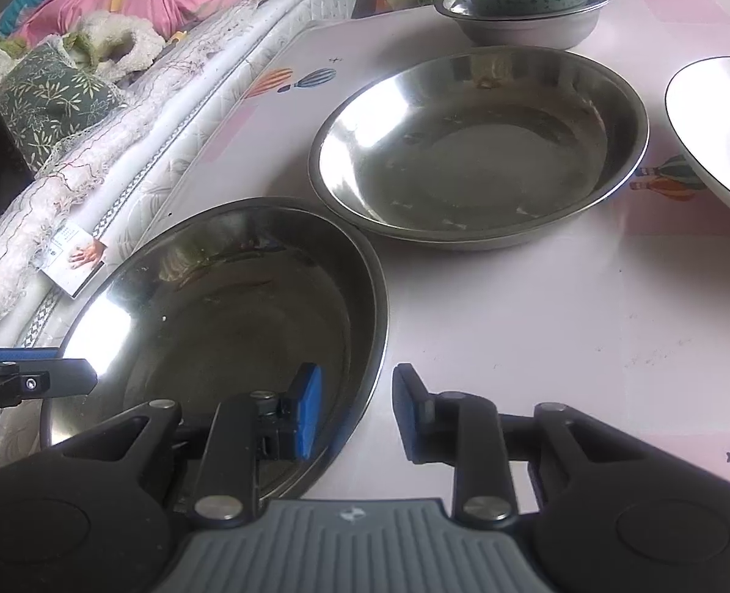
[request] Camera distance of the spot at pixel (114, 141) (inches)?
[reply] Around 16.2 in.
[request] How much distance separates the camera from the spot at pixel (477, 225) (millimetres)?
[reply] Around 232 mm.
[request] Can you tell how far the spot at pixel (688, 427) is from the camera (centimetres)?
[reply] Around 13.8 cm.
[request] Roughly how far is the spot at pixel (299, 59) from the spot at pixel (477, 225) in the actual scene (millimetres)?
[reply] Around 374 mm.
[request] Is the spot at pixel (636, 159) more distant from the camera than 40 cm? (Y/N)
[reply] N.
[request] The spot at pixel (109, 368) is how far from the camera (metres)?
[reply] Around 0.198 m.
